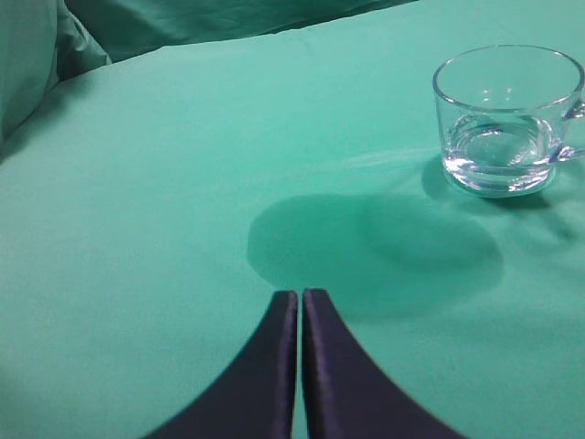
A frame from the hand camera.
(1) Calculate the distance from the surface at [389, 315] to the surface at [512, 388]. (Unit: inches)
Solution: 2.8
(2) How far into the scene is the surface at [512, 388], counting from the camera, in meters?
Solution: 0.223
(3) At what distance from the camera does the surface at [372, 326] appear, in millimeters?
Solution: 265
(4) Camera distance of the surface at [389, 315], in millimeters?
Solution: 269
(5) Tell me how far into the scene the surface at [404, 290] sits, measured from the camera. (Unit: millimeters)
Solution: 281
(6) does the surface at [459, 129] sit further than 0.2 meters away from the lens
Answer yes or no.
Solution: Yes.
